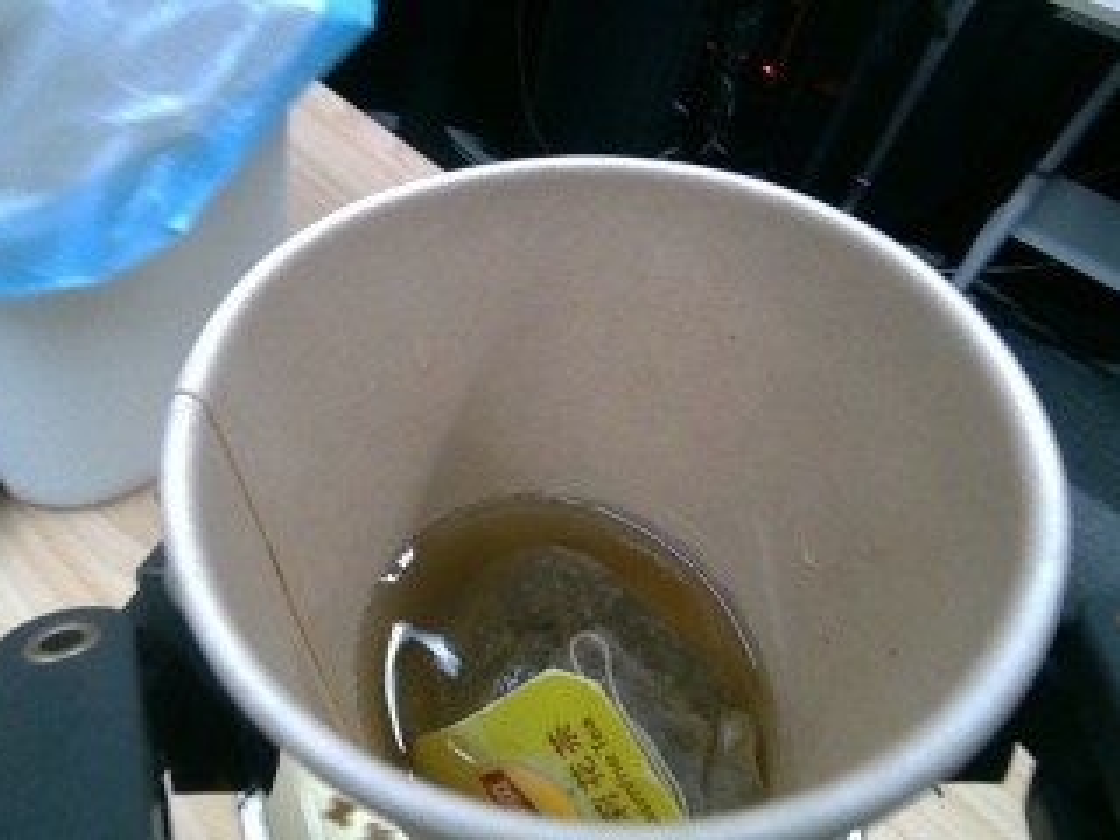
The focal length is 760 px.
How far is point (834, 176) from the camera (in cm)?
210.9
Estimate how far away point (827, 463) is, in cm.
9.7
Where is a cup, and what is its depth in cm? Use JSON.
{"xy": [596, 404], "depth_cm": 13.2}
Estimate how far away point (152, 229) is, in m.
0.235
